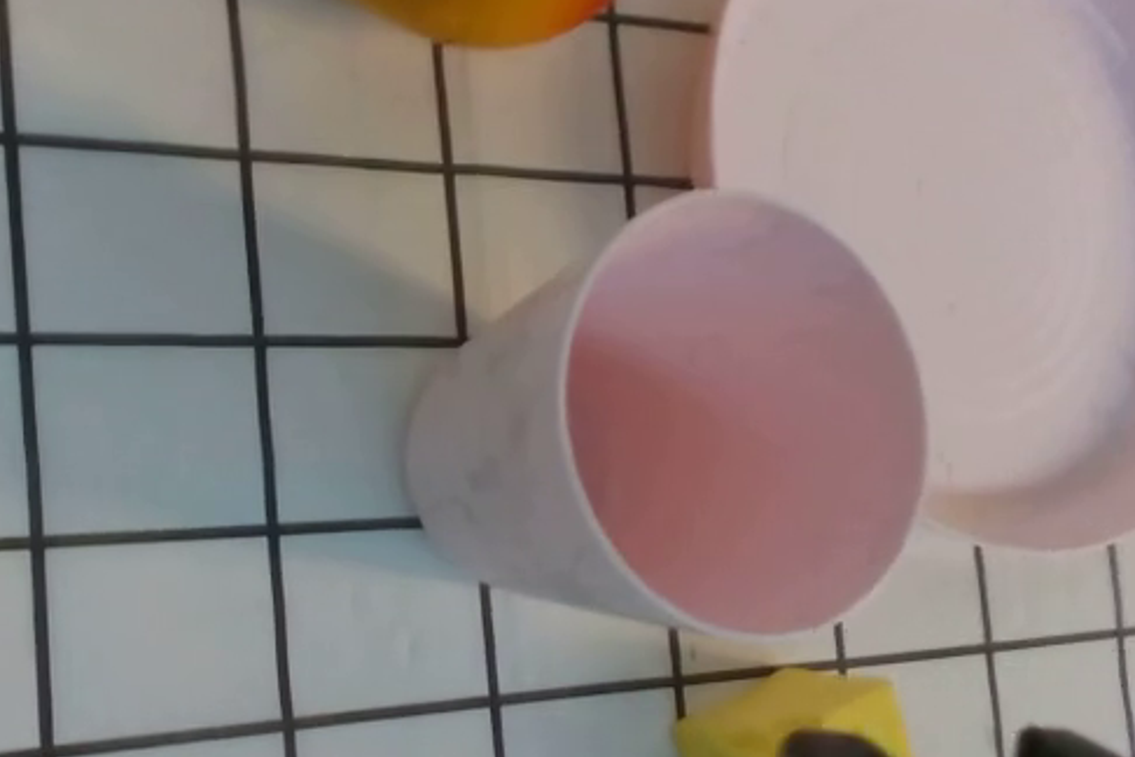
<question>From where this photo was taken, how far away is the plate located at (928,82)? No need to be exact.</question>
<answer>about 37 cm</answer>
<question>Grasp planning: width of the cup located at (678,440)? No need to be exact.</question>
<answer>about 9 cm</answer>
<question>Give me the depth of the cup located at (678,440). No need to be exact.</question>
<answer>about 30 cm</answer>
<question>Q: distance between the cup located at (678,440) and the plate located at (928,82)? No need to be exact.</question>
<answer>about 14 cm</answer>
